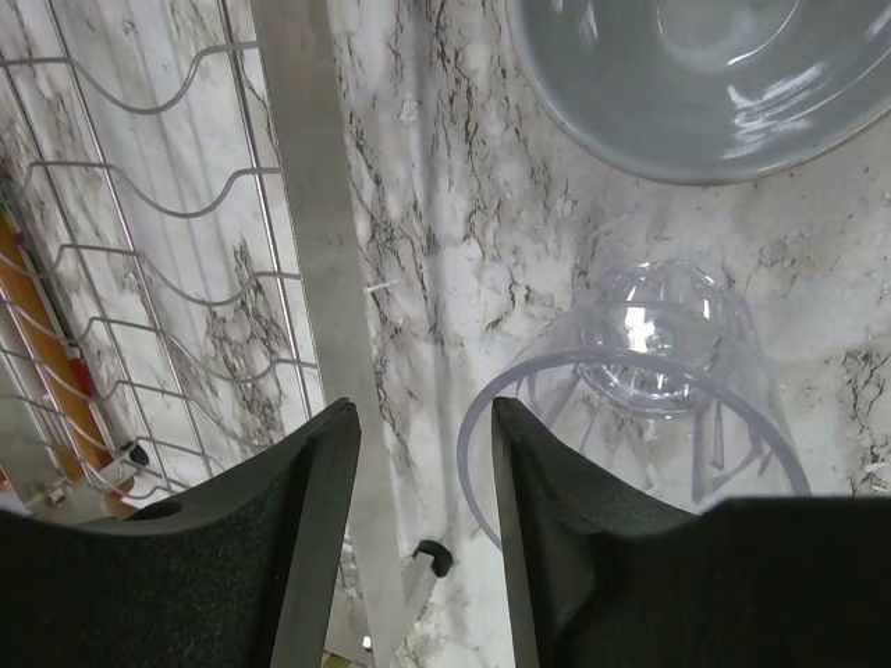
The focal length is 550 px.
The TCP must translate sideways to align with the dish rack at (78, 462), by 0.263 m left.
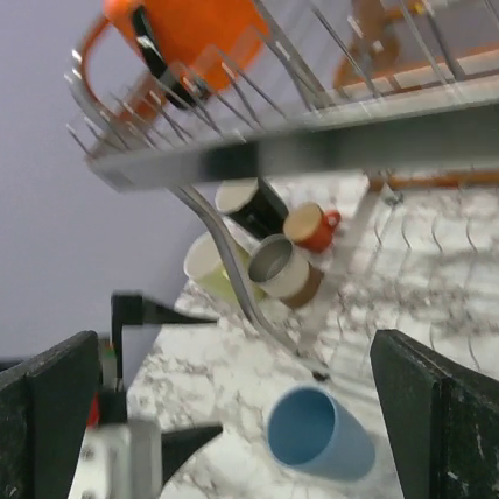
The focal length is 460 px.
The TCP must translate sideways to align with the light blue cup, by 0.071 m right.
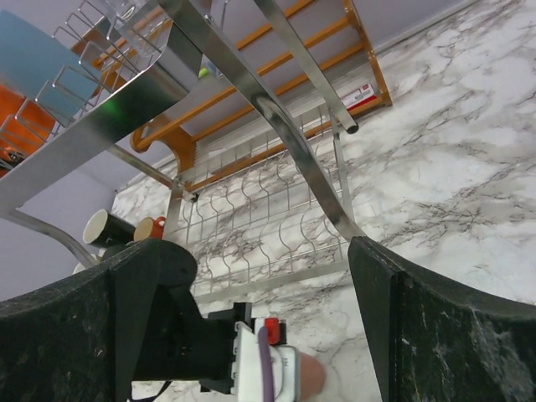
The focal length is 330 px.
The TCP must translate sideways to align with the light blue cup, by 0.232 m left.
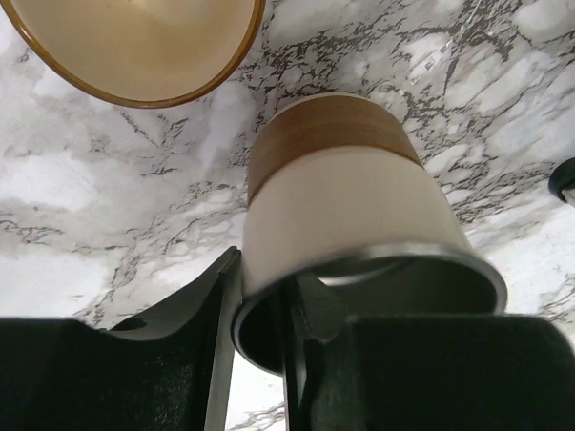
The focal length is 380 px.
The TCP must translate sideways to align with the tan cup at (146, 59), by 0.028 m left.
